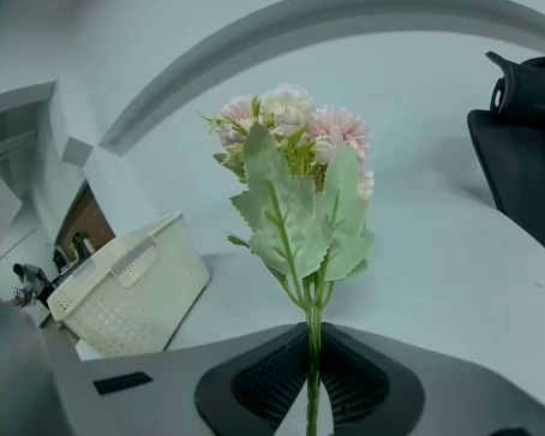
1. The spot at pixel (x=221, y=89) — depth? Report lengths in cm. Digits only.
80.3
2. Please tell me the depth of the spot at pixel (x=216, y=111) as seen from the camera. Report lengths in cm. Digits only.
85.8
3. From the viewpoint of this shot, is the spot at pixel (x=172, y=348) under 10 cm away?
Nope
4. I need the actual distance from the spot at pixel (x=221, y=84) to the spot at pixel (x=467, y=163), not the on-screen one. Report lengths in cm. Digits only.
122.7
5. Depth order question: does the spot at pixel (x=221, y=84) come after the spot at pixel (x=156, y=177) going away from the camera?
Nope
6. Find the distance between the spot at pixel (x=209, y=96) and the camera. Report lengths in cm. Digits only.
83.8
